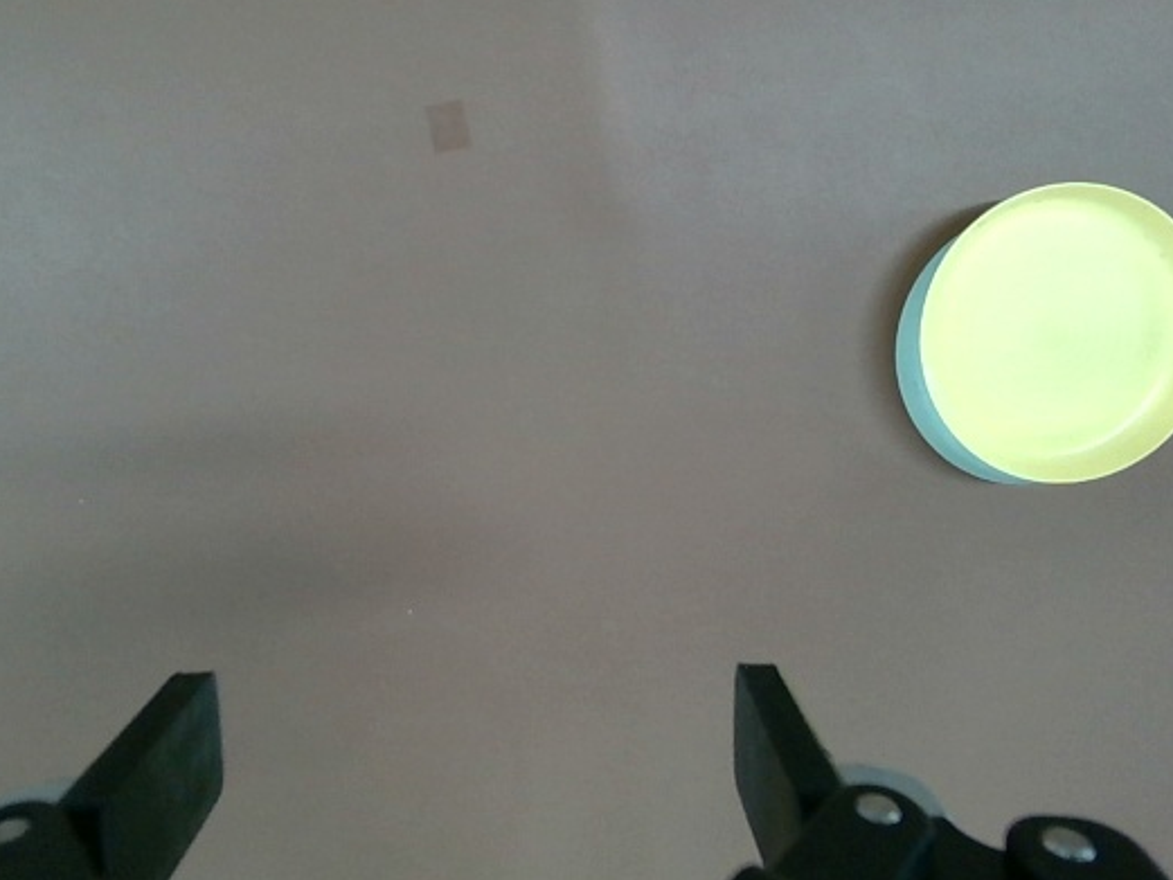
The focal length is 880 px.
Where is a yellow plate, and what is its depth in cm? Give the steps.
Location: (1072, 316)
Endpoints: (1069, 183), (1069, 480)
Size in pixels = 480 − 183 = 297 px
Real size ≈ 18.8 cm
Depth = focal length × real size / size in pixels = 880 × 18.8 / 297 = 55.7 cm
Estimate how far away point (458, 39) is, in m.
0.54
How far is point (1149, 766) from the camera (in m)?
0.60
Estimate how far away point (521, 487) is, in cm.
57.6
